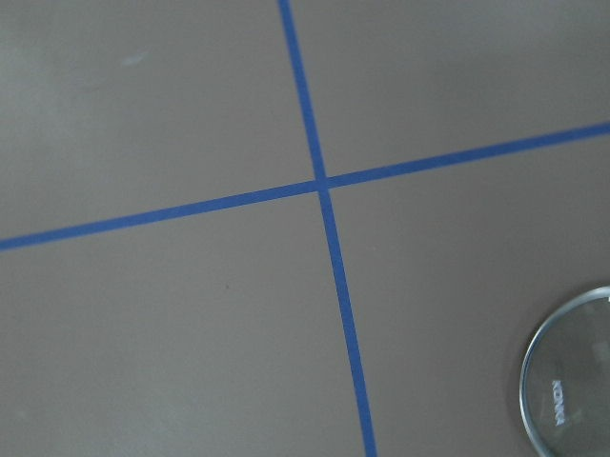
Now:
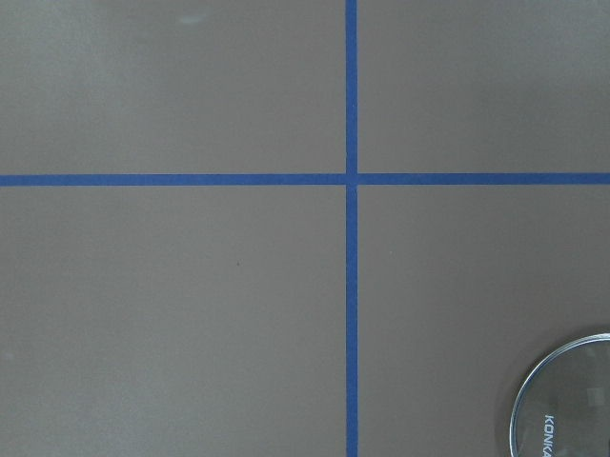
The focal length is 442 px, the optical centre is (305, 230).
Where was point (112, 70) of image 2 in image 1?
[69, 123]
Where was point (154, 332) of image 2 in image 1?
[158, 370]
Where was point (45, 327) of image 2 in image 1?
[52, 384]
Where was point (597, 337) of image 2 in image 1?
[591, 294]
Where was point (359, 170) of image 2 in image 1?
[328, 174]
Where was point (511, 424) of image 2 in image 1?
[521, 396]
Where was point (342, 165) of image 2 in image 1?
[310, 172]
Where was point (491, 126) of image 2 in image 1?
[448, 106]
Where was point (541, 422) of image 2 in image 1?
[550, 389]
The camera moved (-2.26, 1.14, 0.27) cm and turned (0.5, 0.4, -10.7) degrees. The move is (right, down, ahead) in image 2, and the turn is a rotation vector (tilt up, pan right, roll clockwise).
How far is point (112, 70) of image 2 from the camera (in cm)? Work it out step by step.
In image 1: (69, 123)
Lens distortion: small
With the camera's turn undone = (69, 123) rotated by (-0.5, -0.4, 10.7) degrees = (89, 84)
Disparity in x = 89 − 112 = -23 px
Pixels from centre = 89 − 305 = -216 px
Depth = (focal length × move right − pixels from centre × move ahead) ÷ disparity = (442 × (-2.26) − (-216) × 0.27) ÷ (-23) = (-998.92 − (-58.32)) ÷ (-23) = -940.6 ÷ (-23) = 40.9 cm
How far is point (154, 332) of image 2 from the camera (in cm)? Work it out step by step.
In image 1: (158, 370)
Lens distortion: small
With the camera's turn undone = (158, 370) rotated by (-0.5, -0.4, 10.7) degrees = (130, 344)
Disparity in x = 130 − 154 = -24 px
Pixels from centre = 130 − 305 = -175 px
Depth = (focal length × move right − pixels from centre × move ahead) ÷ disparity = (442 × (-2.26) − (-175) × 0.27) ÷ (-24) = (-998.92 − (-47.25)) ÷ (-24) = -951.67 ÷ (-24) = 39.7 cm
